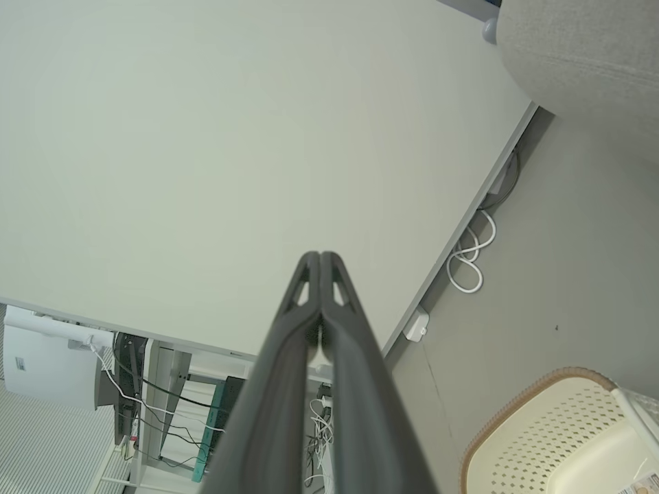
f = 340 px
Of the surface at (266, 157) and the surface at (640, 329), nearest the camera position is the surface at (640, 329).
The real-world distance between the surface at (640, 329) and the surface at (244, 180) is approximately 708mm.
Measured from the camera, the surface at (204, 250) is 797mm away.
